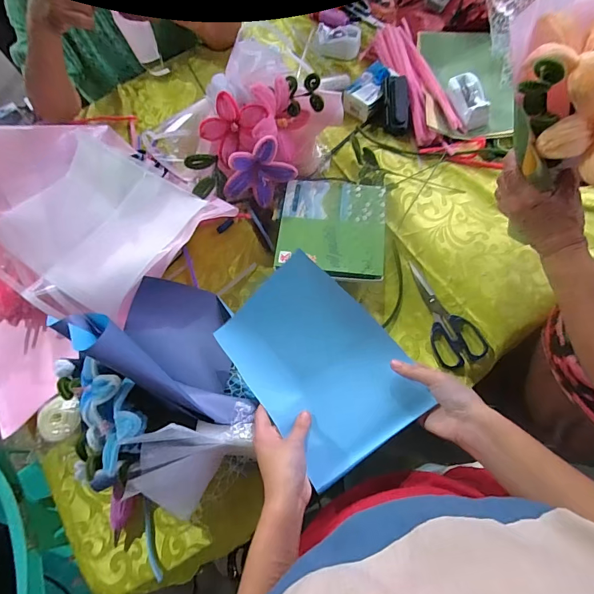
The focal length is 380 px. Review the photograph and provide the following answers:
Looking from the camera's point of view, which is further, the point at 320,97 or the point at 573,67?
the point at 320,97

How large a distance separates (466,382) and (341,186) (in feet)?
1.216

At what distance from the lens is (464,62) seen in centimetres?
86.9

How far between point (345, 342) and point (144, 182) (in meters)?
0.432

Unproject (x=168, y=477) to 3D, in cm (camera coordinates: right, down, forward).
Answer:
(-15.4, 21.7, 45.0)

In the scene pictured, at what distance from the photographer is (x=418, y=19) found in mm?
831

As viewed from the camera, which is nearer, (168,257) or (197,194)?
(168,257)

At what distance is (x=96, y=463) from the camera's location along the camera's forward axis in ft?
1.442

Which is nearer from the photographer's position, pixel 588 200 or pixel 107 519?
pixel 107 519

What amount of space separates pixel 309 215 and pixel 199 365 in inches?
11.64

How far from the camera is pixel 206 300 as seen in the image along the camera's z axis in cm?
58.4

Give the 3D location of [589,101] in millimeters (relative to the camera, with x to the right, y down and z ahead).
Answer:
(282, -189, 362)

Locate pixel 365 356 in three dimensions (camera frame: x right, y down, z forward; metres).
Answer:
(0.087, 0.074, 0.473)

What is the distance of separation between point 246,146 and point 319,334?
363 millimetres

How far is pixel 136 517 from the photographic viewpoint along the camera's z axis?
529mm

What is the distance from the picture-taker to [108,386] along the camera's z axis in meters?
0.424

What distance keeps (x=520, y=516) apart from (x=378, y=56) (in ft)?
2.761

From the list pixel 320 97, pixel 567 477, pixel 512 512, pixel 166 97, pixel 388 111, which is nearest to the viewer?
pixel 512 512

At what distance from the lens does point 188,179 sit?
2.171 feet

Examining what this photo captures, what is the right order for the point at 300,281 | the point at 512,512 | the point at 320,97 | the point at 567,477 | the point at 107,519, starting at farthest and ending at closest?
the point at 320,97 > the point at 107,519 > the point at 300,281 > the point at 567,477 > the point at 512,512

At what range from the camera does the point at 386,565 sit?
0.253 m

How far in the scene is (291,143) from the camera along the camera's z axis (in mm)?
653

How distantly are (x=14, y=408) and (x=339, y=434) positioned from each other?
493mm
